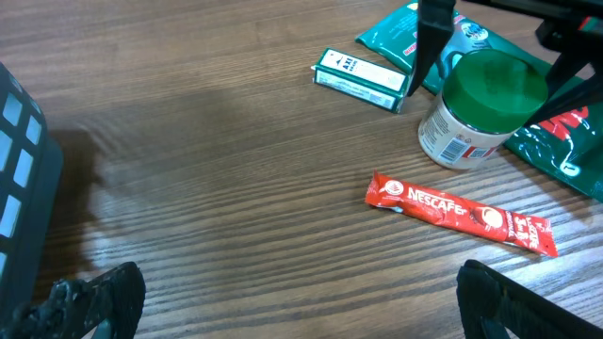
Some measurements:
> Which way must the camera pan, right or left, for the lid to leave the frame without ever passing the middle?
left
> If the robot turned its wrist camera as little as possible so that the lid just slipped out of view, would it turn left or right?
left
